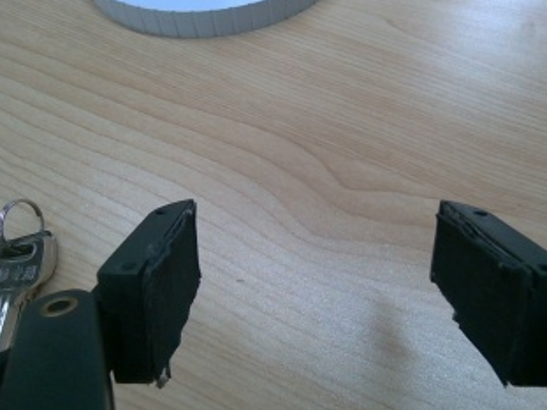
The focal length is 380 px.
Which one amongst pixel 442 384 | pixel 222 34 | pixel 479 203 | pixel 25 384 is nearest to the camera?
pixel 25 384

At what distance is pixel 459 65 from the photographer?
0.614 ft

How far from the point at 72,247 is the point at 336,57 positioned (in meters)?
0.151

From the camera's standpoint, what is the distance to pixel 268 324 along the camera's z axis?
0.132 m

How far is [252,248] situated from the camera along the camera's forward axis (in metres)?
0.147

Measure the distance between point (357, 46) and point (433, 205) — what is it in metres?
0.097

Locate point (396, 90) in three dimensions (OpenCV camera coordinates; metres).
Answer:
(0.059, -0.055, 0.181)

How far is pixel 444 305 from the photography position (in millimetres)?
132

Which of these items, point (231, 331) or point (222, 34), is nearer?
point (231, 331)

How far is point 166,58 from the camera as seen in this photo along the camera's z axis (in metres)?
0.202

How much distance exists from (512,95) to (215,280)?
159 mm

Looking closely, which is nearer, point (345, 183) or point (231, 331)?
point (231, 331)

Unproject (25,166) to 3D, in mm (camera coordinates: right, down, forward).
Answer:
(-111, -17, 173)

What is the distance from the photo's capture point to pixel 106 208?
0.523 feet

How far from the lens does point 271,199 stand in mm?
156

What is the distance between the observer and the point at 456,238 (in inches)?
3.43

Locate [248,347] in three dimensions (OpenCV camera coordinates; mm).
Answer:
(-8, 48, 129)

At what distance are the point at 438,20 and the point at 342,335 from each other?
6.95 inches

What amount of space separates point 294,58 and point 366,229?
3.98 inches

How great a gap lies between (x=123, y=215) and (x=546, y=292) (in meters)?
0.143

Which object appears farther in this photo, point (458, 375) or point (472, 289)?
point (458, 375)

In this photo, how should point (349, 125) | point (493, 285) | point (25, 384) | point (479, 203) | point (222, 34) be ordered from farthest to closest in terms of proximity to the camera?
point (222, 34) → point (349, 125) → point (479, 203) → point (493, 285) → point (25, 384)

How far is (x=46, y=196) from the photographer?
0.164m
